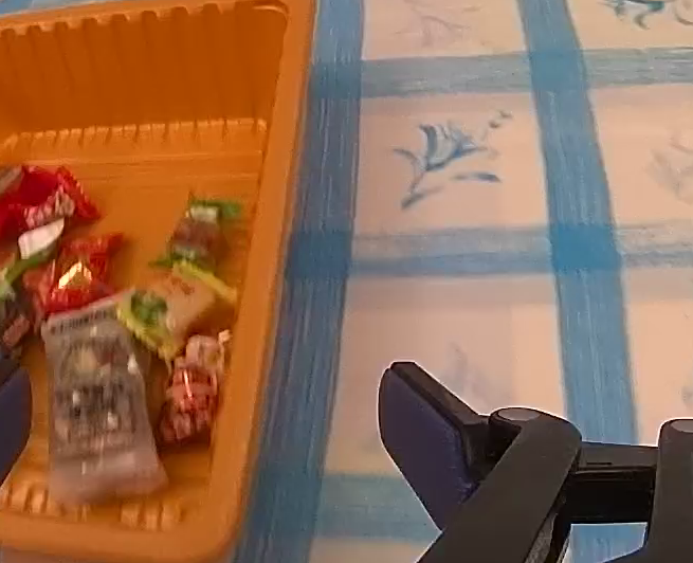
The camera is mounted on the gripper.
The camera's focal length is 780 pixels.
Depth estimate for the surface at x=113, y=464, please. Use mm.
Depth: 272 mm.
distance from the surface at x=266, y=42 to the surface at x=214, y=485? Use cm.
About 22.9 cm apart.
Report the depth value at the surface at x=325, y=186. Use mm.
About 367 mm.
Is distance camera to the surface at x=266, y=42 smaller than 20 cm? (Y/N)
N
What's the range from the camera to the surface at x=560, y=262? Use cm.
Depth: 32.7 cm.
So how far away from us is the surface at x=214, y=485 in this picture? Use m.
Roughly 0.220 m from the viewpoint.
